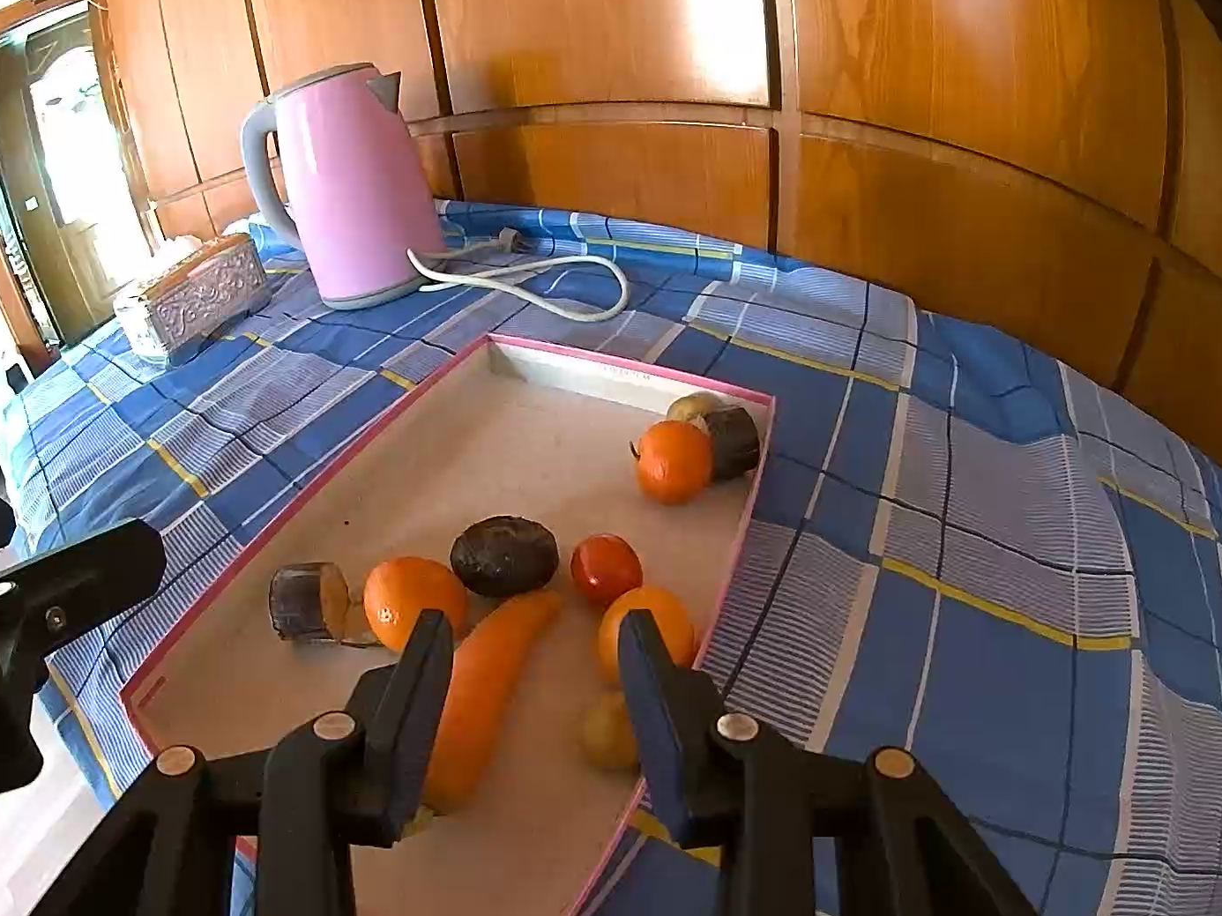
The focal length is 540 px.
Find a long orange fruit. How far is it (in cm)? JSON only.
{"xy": [484, 683], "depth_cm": 17.2}
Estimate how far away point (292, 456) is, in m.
0.321
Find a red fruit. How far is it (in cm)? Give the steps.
Location: (607, 566)
Edges: (575, 586), (634, 550)
Span in pixels = √((634 − 575)² + (586 − 550)²) = 69 px
Physical span ≈ 2.7 cm
Depth = focal length × physical span / span in pixels = 540 × 2.7 / 69 = 21.1 cm
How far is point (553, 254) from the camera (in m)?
0.540
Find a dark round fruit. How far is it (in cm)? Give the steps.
Location: (503, 555)
Edges: (453, 572), (556, 540)
Span in pixels = √((556 − 453)² + (572 − 540)²) = 108 px
Physical span ≈ 4.3 cm
Depth = focal length × physical span / span in pixels = 540 × 4.3 / 108 = 21.5 cm
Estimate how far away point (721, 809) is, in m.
0.064
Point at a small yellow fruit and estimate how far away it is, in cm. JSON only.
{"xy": [607, 732], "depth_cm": 15.7}
